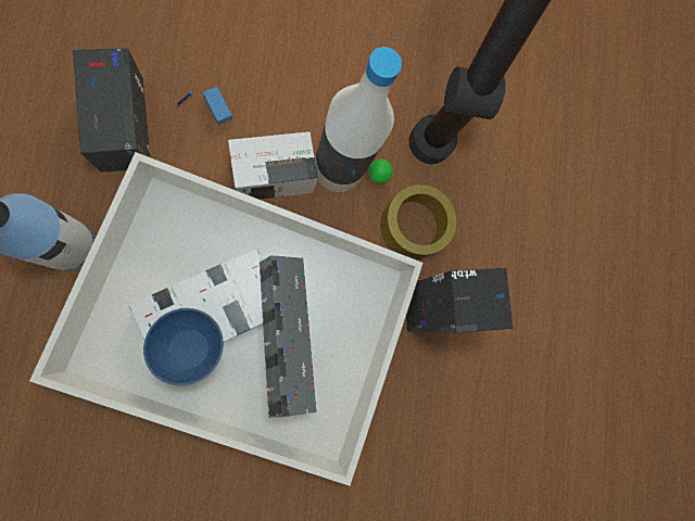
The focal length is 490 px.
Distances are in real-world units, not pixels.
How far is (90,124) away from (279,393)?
41.0 cm

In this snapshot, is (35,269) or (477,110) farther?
(35,269)

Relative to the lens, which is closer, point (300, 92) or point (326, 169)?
point (326, 169)

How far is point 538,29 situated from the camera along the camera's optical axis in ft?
2.713

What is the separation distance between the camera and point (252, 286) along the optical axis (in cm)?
65.1

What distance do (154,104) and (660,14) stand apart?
886mm

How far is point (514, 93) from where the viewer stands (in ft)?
2.634

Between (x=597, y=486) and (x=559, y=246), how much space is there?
369 millimetres

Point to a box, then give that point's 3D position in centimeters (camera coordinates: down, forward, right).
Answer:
[287,337], at (9.5, 60.4, -7.5)

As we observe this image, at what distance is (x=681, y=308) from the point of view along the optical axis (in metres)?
0.799

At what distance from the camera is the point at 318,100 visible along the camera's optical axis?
746mm

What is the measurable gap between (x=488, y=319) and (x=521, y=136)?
0.393 meters

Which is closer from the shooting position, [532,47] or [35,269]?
[35,269]

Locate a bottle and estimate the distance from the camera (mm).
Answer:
(357, 124), 522 mm

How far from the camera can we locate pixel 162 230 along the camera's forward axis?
68.0cm

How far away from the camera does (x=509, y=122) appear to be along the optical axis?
79.5 centimetres

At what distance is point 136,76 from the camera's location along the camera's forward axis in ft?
2.170

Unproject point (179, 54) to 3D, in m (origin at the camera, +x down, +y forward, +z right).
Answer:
(-0.305, 0.721, -0.249)

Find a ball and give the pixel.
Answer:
[380,170]

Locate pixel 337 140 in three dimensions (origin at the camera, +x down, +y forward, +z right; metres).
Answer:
(-0.138, 0.558, -0.012)
